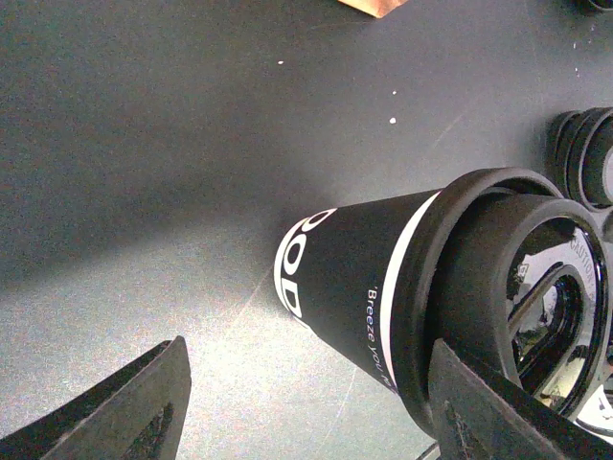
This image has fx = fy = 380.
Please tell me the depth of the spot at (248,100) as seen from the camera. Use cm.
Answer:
18.3
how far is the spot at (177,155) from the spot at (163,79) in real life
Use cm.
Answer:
3.3
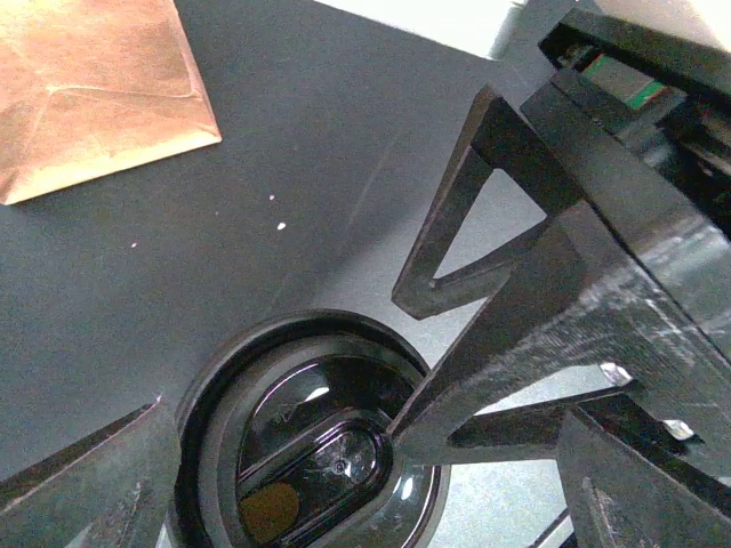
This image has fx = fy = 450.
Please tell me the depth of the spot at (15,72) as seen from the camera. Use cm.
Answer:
17.0
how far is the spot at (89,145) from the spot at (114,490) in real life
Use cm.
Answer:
20.8
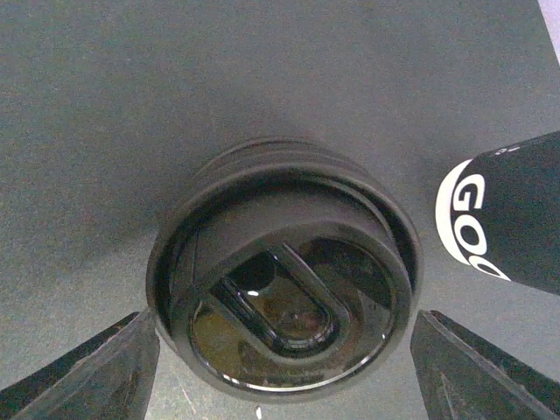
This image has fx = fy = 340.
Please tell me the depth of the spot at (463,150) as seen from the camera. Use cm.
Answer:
18.9
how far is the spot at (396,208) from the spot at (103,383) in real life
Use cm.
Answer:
8.6
